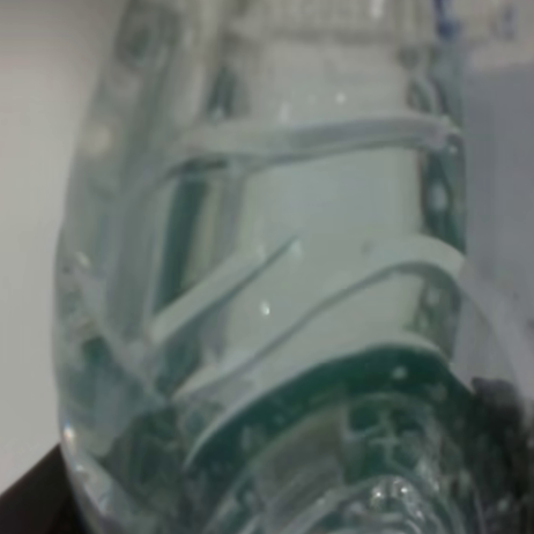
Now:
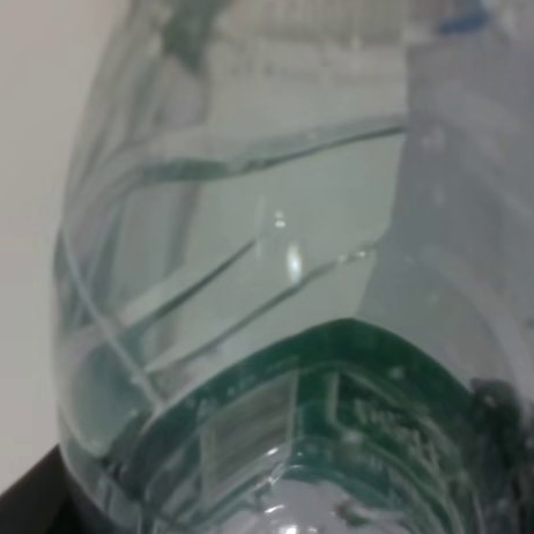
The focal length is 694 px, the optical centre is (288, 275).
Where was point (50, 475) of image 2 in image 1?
on the gripper
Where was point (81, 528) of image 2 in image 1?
on the gripper
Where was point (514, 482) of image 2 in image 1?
on the gripper
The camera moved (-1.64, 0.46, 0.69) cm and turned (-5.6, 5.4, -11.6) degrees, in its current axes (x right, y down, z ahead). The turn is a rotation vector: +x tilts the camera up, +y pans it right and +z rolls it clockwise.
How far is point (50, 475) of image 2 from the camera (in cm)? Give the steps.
In image 1: it moves with the camera, so can't triangulate
Estimated depth ≈ 8.9 cm
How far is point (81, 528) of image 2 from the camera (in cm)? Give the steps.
In image 1: it moves with the camera, so can't triangulate
Estimated depth ≈ 8.3 cm
